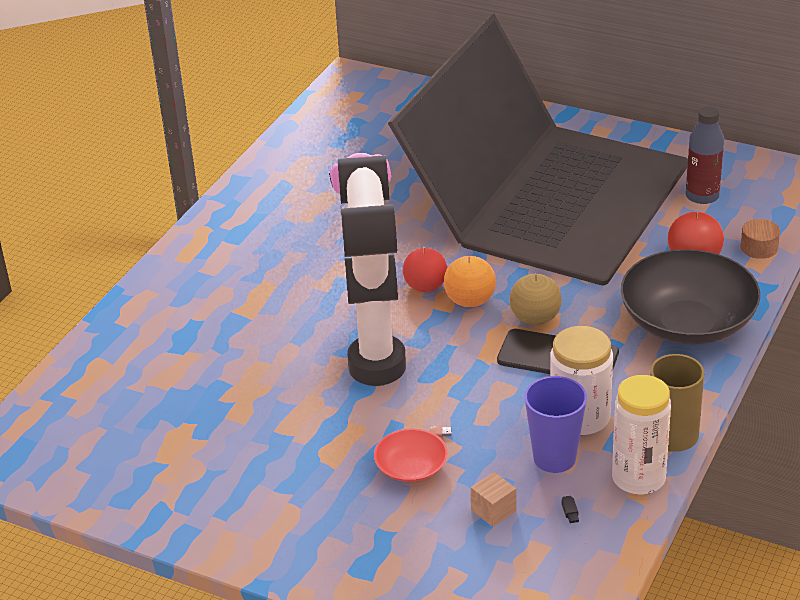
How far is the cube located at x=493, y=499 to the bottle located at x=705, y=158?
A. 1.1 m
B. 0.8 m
B.

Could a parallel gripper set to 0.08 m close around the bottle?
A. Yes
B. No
A.

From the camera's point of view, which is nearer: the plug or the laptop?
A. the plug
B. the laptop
A.

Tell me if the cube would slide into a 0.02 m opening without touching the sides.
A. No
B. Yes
A.

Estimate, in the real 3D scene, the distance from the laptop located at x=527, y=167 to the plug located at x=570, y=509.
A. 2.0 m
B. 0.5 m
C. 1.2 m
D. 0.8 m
D.

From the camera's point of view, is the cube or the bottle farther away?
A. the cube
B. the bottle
B.

